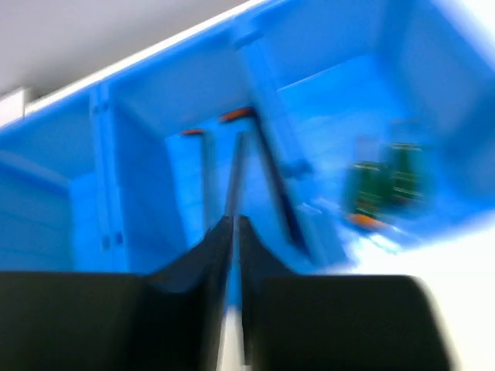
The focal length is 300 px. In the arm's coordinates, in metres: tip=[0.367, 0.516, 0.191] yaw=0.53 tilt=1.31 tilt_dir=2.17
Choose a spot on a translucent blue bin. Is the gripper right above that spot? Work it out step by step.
Translucent blue bin: pixel (100, 173)
Going straight down, the gripper lands at: (285, 272)
Gap right in the picture ≈ -0.141 m
Gap up in the picture ≈ 0.072 m
Picture right, in the arm's axes = (cos(yaw), sin(yaw)) = (cos(0.53), sin(0.53)) = (0.863, 0.506)
Picture up, in the arm's axes = (-sin(yaw), cos(yaw)) = (-0.506, 0.863)
Move = gap right × picture right + gap up × picture up = -0.141 × (0.863, 0.506) + 0.072 × (-0.506, 0.863) = (-0.158, -0.009) m
Target = tip + move = (0.367, 0.516) + (-0.158, -0.009) = (0.209, 0.507) m
Distance to move = √((-0.158)² + (-0.009)²) = 0.158 m
Lined up (within 0.02 m)? 0.158 ≥ 0.02, so no
